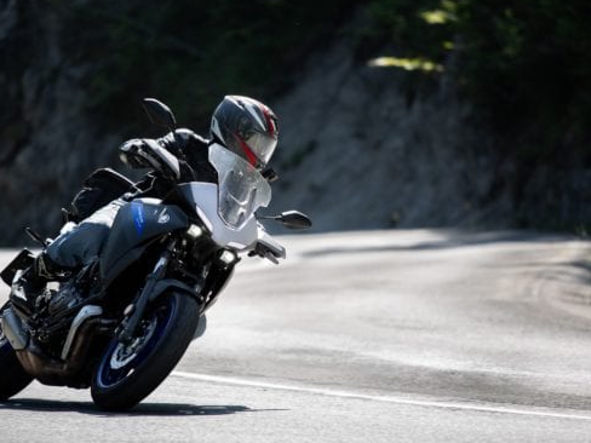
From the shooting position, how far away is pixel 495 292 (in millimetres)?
33030

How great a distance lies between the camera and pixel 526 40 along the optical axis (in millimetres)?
63387

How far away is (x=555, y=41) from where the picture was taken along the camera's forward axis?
6408cm

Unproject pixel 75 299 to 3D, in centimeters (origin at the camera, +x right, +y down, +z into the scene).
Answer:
(-122, 43, 1551)

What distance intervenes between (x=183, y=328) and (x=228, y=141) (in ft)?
5.85

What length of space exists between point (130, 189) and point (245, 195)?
4.81 ft

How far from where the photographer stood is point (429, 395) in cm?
1682

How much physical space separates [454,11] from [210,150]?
5182cm

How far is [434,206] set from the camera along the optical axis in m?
75.3

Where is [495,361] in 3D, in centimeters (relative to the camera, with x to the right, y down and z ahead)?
(149, 104, 2078)

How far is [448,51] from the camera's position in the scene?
74312 millimetres

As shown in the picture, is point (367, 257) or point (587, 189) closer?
point (367, 257)

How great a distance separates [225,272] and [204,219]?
3.00ft

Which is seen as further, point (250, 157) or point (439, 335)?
point (439, 335)

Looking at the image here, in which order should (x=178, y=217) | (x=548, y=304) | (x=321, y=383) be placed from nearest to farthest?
(x=178, y=217) < (x=321, y=383) < (x=548, y=304)

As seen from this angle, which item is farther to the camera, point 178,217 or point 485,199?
point 485,199

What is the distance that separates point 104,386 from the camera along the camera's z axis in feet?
47.6

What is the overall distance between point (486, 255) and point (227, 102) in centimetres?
2993

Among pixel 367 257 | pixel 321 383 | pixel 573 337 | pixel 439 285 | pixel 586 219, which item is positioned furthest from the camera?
pixel 586 219

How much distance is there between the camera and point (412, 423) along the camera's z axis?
14.1m

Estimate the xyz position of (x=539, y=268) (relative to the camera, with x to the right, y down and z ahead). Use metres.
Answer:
(3.38, 0.65, 38.82)

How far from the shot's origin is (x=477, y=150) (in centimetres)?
7388

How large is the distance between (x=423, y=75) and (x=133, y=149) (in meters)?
63.6
